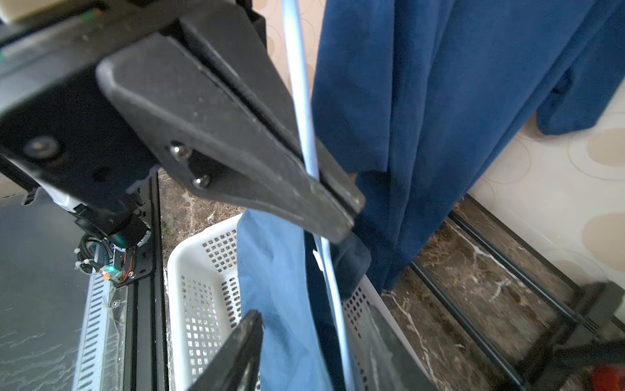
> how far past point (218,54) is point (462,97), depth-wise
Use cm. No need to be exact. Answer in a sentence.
Point (462,97) is more remote from the camera than point (218,54) by 19cm.
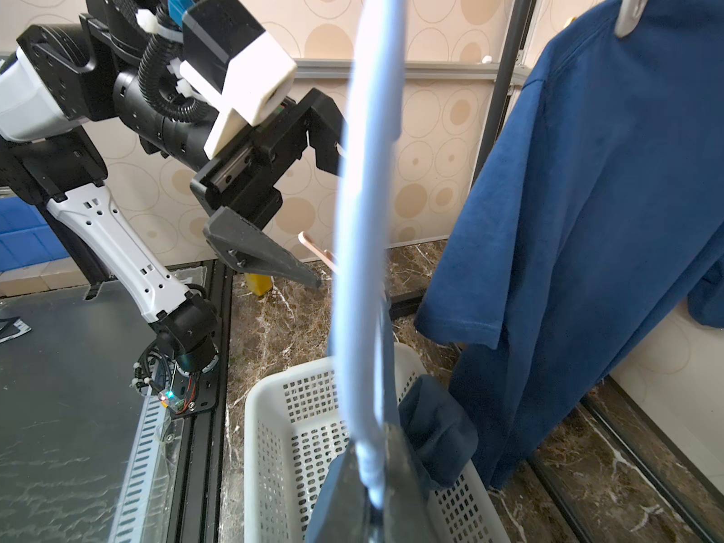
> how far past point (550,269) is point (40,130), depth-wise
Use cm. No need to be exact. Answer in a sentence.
Point (40,130) is more remote from the camera than point (550,269) by 6cm.
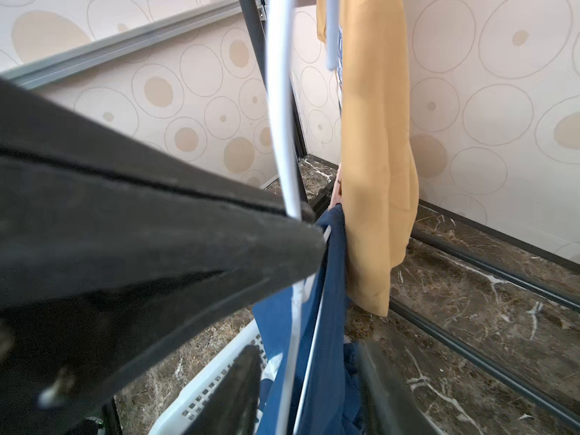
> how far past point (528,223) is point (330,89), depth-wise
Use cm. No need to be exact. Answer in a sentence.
Point (330,89) is more remote from the camera than point (528,223) by 20cm.
